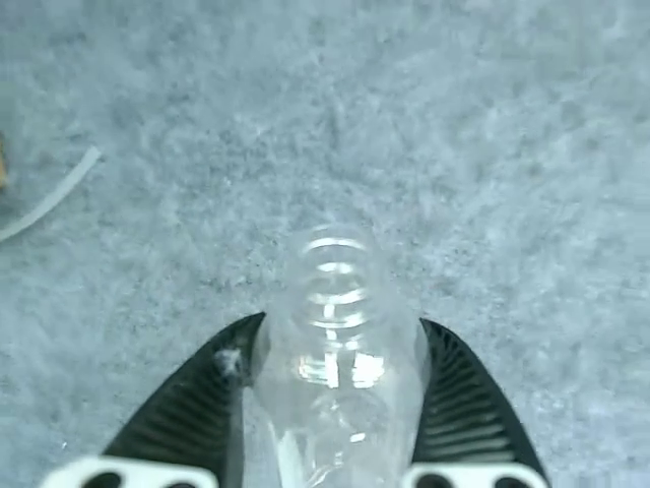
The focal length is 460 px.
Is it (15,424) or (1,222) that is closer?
(1,222)

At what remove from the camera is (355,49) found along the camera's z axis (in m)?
0.124

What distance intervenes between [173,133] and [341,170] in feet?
0.169

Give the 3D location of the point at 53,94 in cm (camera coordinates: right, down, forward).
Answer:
(-8.2, -4.4, 13.4)

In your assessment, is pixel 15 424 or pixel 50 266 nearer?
pixel 50 266

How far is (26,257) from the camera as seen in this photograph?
0.524ft

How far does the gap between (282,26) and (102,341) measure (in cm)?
13.2

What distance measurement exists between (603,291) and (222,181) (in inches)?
5.11

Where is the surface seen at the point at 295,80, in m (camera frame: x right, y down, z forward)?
(-0.012, -0.046, 0.128)

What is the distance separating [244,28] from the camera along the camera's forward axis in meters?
0.123

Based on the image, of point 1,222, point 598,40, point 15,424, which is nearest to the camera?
point 598,40

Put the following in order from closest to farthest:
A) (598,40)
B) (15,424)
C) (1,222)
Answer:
(598,40), (1,222), (15,424)

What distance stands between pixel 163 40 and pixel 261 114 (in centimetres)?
3.2

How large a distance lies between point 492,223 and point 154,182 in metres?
0.107

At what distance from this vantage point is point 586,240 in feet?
0.478

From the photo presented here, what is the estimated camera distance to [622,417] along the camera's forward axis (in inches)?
7.00

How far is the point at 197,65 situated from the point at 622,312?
0.515 ft

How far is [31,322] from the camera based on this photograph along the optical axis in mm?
173

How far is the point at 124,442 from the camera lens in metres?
0.079

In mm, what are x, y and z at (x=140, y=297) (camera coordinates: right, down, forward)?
(-71, 19, 165)

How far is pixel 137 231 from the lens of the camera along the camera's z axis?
153 mm

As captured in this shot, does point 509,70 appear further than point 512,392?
No

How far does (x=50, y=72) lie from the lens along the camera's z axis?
13.1cm
